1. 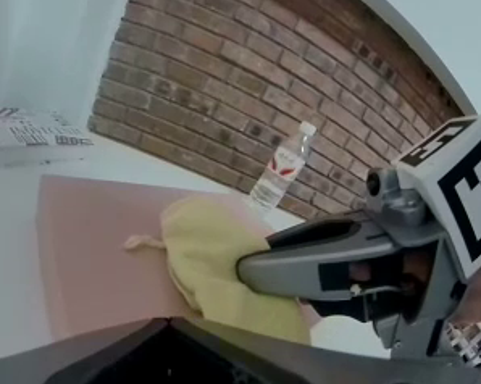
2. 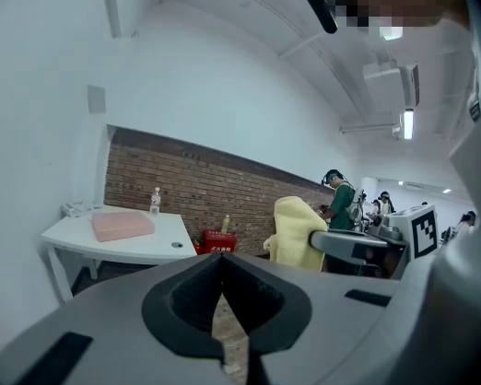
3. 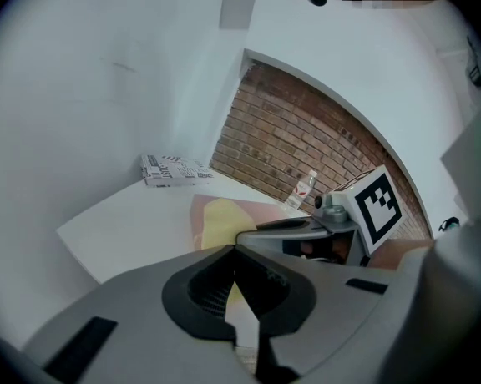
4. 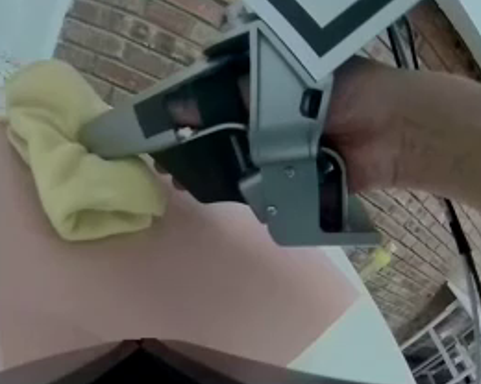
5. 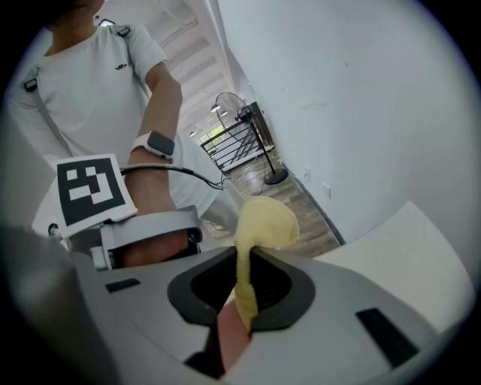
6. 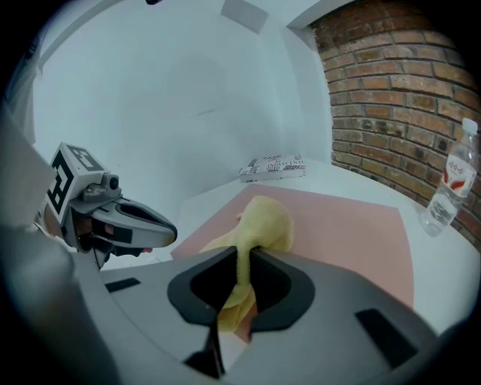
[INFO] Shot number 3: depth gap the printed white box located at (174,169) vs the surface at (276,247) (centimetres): 27.7
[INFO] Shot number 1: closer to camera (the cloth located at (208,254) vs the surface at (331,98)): cloth located at (208,254)
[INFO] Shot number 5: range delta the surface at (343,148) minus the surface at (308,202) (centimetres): -75.0
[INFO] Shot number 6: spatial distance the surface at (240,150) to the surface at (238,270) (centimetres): 52.6
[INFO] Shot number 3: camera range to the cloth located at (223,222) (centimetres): 16.9
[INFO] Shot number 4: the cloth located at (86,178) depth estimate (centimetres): 14.1
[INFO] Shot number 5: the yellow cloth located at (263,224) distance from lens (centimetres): 10.6
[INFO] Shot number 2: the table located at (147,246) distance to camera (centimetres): 58.9
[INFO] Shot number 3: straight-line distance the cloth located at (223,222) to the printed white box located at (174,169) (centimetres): 33.6
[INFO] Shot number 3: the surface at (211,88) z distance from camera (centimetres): 47.4
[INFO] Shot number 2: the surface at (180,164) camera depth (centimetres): 127.5
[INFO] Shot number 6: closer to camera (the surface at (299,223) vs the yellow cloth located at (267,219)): yellow cloth located at (267,219)
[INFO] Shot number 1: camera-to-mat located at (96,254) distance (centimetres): 15.7
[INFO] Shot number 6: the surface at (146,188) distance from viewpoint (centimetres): 46.2
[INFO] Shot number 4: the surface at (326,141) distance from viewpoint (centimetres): 14.5
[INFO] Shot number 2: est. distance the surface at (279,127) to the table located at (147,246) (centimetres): 187.3
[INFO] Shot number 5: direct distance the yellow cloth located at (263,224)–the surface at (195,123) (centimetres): 345.1
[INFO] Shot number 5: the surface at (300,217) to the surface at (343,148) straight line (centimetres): 82.6
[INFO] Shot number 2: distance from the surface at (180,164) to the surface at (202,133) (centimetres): 37.7
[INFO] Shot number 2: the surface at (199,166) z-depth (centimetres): 138.8
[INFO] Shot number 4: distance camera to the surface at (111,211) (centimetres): 14.6
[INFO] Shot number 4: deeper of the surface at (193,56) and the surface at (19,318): surface at (193,56)
